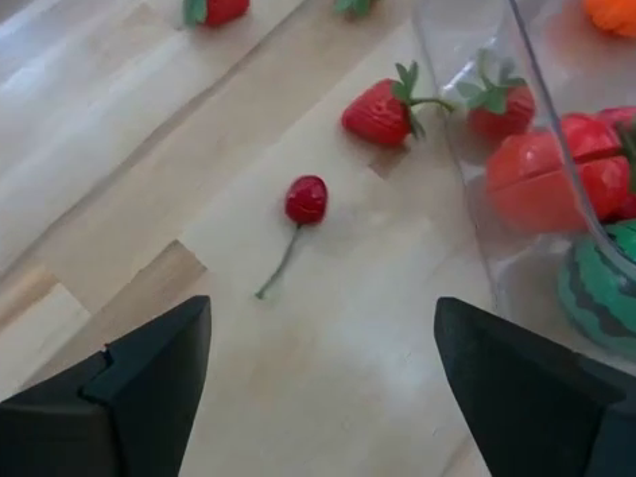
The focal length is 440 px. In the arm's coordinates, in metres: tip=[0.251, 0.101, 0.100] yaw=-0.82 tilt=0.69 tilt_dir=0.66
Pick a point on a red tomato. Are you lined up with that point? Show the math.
Red tomato: at (528, 185)
Where the gripper would land if lowered vertically: (292, 350)
Gap right in the image ≈ 0.097 m
Gap up in the image ≈ 0.063 m
Image right, in the arm's axes = (cos(yaw), sin(yaw)) = (cos(-0.82), sin(-0.82)) = (0.682, -0.731)
Image up, in the arm's axes = (-sin(yaw), cos(yaw)) = (0.731, 0.682)
Move = gap right × image right + gap up × image up = 0.097 × (0.682, -0.731) + 0.063 × (0.731, 0.682) = (0.112, -0.028) m
Target = tip + move = (0.251, 0.101) + (0.112, -0.028) = (0.363, 0.073) m
Distance to move = √(0.112² + (-0.028)²) = 0.115 m
Lined up (within 0.02 m)? 0.115 ≥ 0.02, so no
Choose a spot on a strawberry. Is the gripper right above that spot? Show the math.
Strawberry: at (379, 119)
Where the gripper would land if lowered vertically: (292, 350)
Gap right in the image ≈ 0.041 m
Gap up in the image ≈ 0.107 m
Image right, in the arm's axes = (cos(yaw), sin(yaw)) = (cos(-0.82), sin(-0.82)) = (0.682, -0.731)
Image up, in the arm's axes = (-sin(yaw), cos(yaw)) = (0.731, 0.682)
Move = gap right × image right + gap up × image up = 0.041 × (0.682, -0.731) + 0.107 × (0.731, 0.682) = (0.106, 0.043) m
Target = tip + move = (0.251, 0.101) + (0.106, 0.043) = (0.357, 0.144) m
Distance to move = √(0.106² + 0.043²) = 0.114 m
Lined up (within 0.02 m)? 0.114 ≥ 0.02, so no
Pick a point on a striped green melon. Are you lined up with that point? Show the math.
Striped green melon: at (619, 314)
Where the gripper would land if lowered vertically: (292, 350)
Gap right in the image ≈ 0.123 m
Gap up in the image ≈ 0.009 m
Image right, in the arm's axes = (cos(yaw), sin(yaw)) = (cos(-0.82), sin(-0.82)) = (0.682, -0.731)
Image up, in the arm's axes = (-sin(yaw), cos(yaw)) = (0.731, 0.682)
Move = gap right × image right + gap up × image up = 0.123 × (0.682, -0.731) + 0.009 × (0.731, 0.682) = (0.090, -0.084) m
Target = tip + move = (0.251, 0.101) + (0.090, -0.084) = (0.341, 0.017) m
Distance to move = √(0.090² + (-0.084)²) = 0.123 m
Lined up (within 0.02 m)? 0.123 ≥ 0.02, so no
